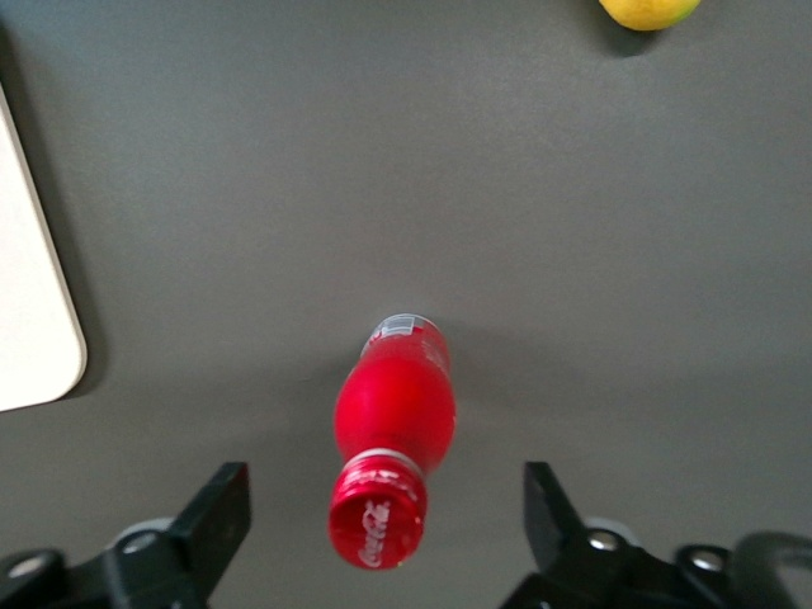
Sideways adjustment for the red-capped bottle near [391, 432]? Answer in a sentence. The lateral offset of the red-capped bottle near [391, 432] from the gripper fingertips is 0.3 cm right.
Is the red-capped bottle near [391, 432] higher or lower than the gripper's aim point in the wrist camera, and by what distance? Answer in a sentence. Viewed through the wrist-mounted camera, the red-capped bottle near [391, 432] is displaced vertically from the gripper's boresight by 1.3 cm up.
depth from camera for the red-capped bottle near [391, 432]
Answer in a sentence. From the lens, the red-capped bottle near [391, 432] is about 15.6 cm away.
